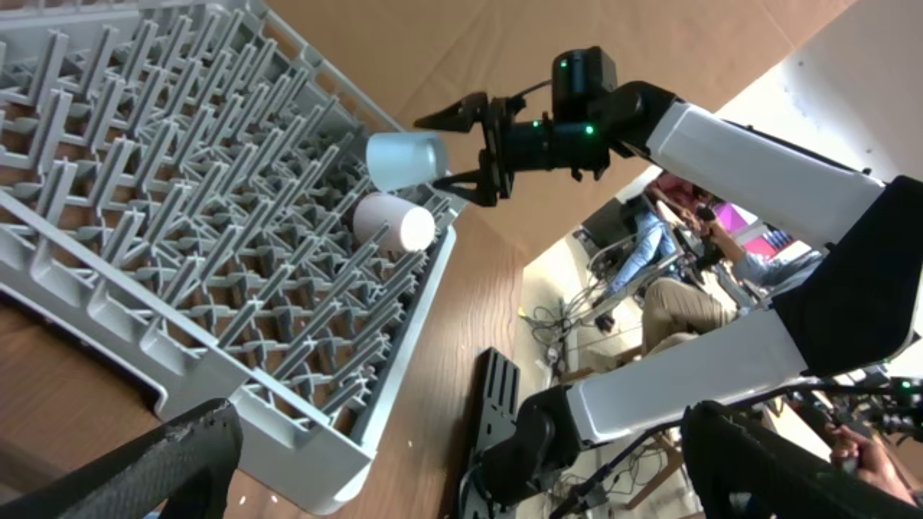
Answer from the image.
| approx. length of the cup seen at [405, 156] | 0.098 m |
| grip width for the cup seen at [405, 156] | 0.064 m |
| distance camera to the cup seen at [405, 156] | 0.560 m |
